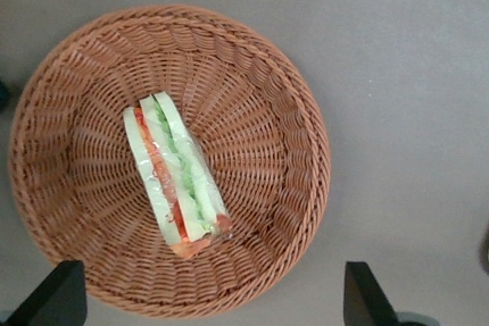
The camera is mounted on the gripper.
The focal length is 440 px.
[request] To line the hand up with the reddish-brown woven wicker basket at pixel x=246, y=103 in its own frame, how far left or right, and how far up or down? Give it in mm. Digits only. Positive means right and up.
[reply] (9, 30)
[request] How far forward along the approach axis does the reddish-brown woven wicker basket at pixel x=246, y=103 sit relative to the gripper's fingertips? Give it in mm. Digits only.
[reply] 275
